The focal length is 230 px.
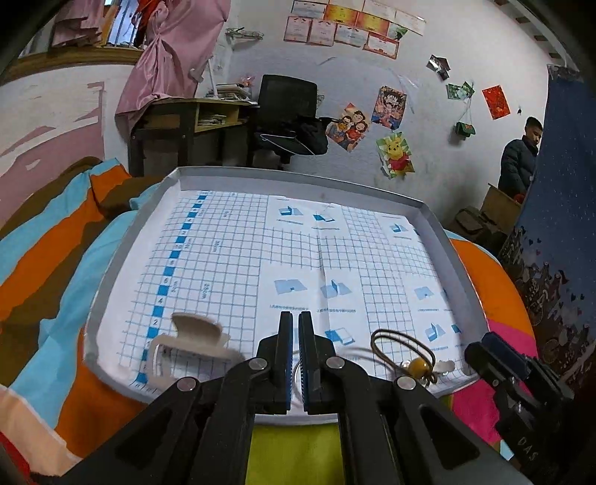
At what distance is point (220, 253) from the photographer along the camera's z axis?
8.14 inches

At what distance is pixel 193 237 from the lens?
0.698ft

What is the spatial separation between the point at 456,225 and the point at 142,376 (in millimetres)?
1506

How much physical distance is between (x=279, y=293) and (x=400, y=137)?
6.572ft

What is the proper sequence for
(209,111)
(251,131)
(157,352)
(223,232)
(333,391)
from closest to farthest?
(333,391), (157,352), (223,232), (209,111), (251,131)

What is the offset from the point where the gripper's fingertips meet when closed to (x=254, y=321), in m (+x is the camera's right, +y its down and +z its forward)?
(-0.030, 0.012, 0.041)

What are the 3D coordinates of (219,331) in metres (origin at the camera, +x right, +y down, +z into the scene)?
(-0.044, 0.042, 0.125)

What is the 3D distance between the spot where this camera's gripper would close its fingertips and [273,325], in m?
0.048

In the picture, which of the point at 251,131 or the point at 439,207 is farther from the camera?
the point at 439,207

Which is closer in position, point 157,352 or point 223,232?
point 157,352

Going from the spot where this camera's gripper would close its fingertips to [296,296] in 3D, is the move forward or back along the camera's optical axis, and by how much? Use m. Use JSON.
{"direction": "forward", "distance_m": 0.062}

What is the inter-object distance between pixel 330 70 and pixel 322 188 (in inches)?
71.51

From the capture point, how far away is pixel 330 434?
0.464ft

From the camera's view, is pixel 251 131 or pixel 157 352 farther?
pixel 251 131

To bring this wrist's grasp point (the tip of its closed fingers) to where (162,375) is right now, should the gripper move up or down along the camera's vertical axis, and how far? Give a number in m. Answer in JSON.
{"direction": "down", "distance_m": 0.037}

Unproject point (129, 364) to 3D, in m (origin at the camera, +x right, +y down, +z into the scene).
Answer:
(-0.126, 0.079, 0.128)

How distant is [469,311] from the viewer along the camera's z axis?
0.190m

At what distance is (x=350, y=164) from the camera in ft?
5.983

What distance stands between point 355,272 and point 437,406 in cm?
17.2

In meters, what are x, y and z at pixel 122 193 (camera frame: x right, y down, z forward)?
(-0.454, -0.175, 0.461)

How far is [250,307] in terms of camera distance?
0.584 feet

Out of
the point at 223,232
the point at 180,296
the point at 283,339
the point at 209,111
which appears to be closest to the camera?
the point at 283,339

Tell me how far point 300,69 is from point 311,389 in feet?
6.757

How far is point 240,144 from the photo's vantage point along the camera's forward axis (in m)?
1.774

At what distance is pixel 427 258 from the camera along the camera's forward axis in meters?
0.257

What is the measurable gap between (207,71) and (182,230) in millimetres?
1553

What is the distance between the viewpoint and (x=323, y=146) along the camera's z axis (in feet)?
4.394
